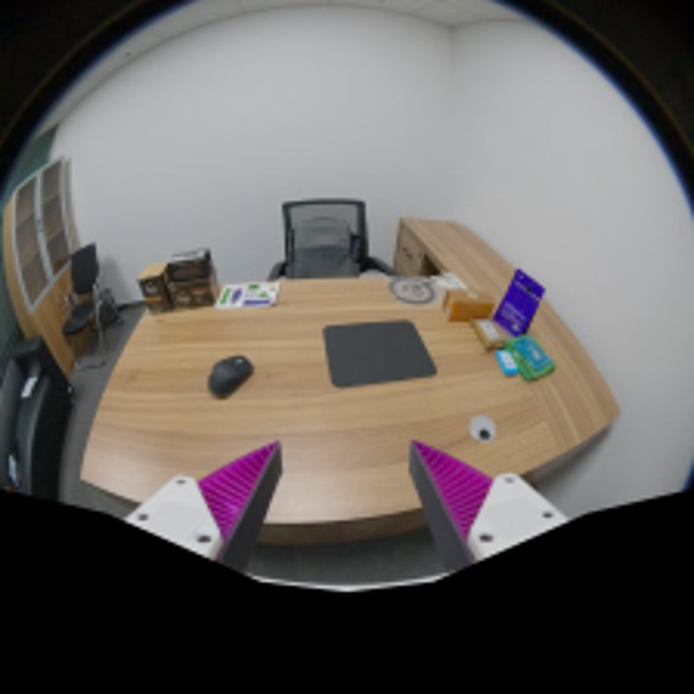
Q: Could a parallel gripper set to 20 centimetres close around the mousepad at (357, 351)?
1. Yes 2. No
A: 2.
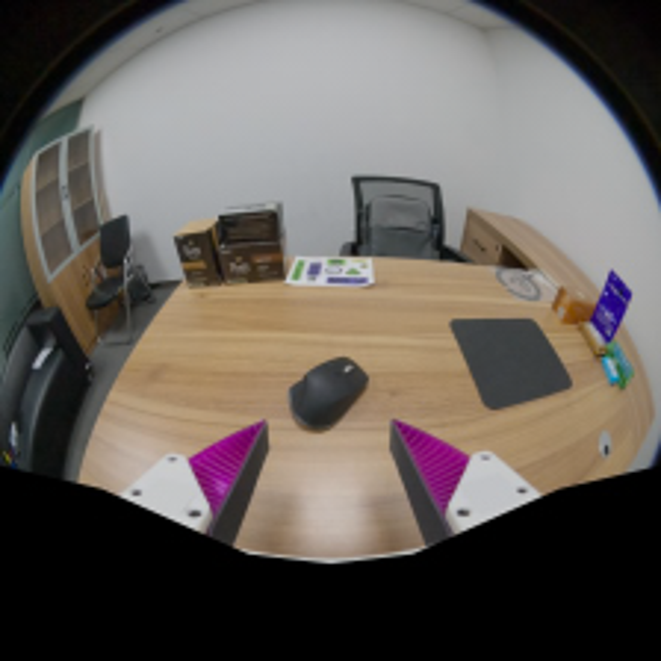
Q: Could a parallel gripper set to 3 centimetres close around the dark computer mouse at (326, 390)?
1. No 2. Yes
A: 1.
